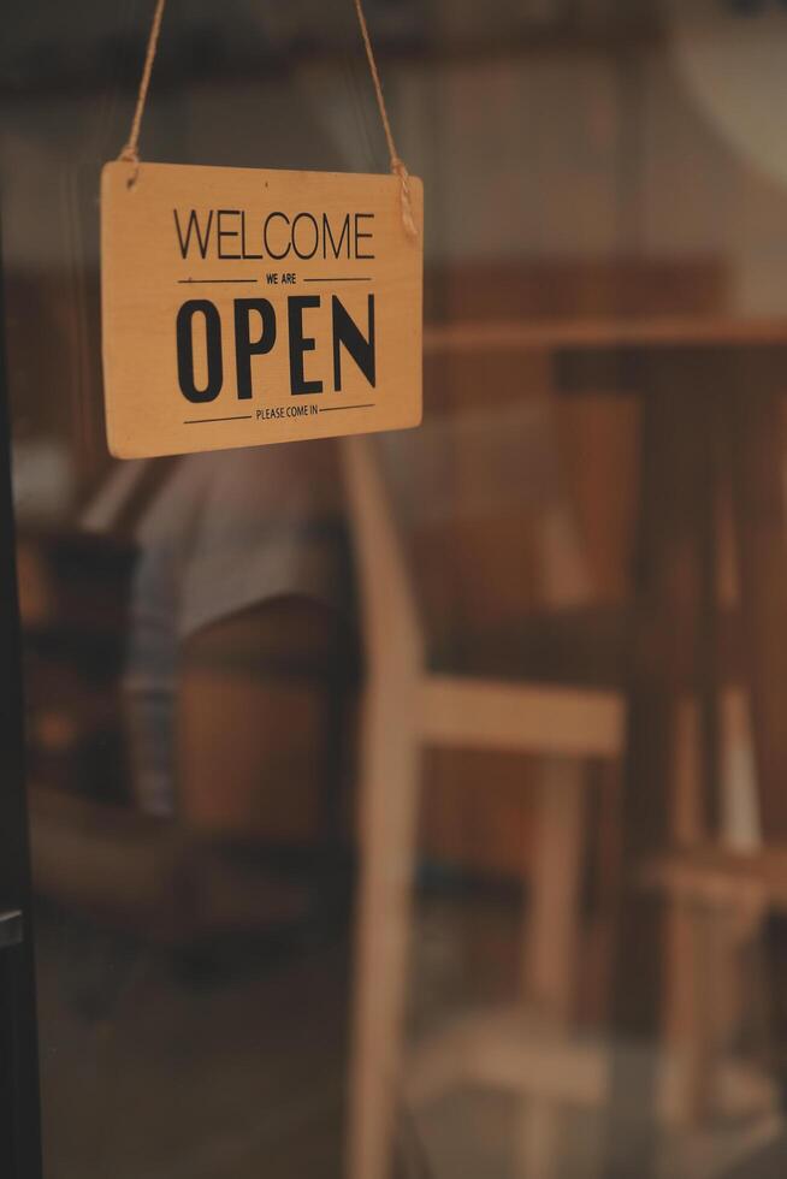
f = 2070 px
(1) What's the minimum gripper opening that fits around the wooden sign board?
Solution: About 0.19 m, judging by the image.
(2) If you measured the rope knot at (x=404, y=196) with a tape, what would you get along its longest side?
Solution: I'd guess 0.05 m.
